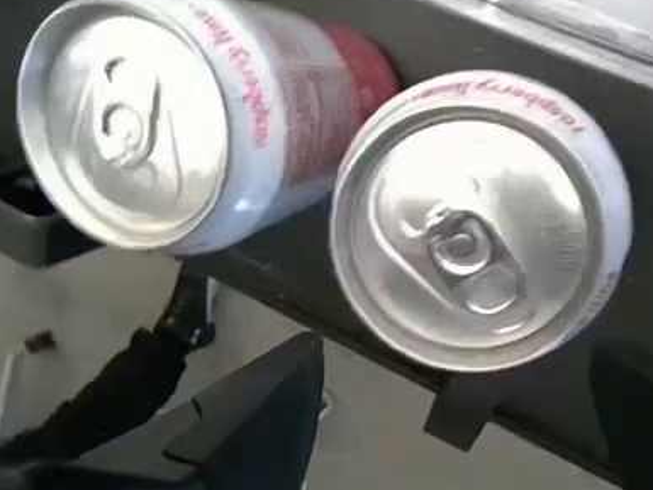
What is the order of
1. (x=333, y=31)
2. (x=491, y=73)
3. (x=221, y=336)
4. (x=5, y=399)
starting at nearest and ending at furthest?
(x=491, y=73) → (x=333, y=31) → (x=221, y=336) → (x=5, y=399)

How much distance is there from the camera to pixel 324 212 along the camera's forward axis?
0.831 feet

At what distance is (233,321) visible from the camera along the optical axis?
1.335 meters

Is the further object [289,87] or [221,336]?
[221,336]

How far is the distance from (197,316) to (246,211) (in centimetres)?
126.2

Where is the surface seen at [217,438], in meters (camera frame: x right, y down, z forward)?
(-0.012, 0.022, 0.065)

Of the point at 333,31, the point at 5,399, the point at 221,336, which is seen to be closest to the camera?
the point at 333,31

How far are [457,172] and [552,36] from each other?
11.4 centimetres

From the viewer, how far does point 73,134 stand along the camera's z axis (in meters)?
0.142

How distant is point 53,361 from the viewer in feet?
5.394

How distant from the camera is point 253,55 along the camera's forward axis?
0.131 meters

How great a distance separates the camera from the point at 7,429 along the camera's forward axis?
1.654m

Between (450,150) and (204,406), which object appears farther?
(450,150)

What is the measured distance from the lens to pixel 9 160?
317 mm

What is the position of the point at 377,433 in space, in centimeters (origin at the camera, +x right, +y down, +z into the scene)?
(11.9, 43.3, 125.3)

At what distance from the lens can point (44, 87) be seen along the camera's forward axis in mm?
142

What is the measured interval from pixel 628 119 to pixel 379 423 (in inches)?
45.11

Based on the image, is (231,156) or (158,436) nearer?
(158,436)

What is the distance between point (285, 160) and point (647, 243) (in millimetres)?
150

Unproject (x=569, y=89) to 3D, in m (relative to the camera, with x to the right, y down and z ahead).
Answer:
(0.091, -0.059, 0.197)

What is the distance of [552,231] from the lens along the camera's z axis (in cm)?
10.7

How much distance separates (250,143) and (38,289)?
5.329 ft

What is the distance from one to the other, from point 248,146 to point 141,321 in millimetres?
1418
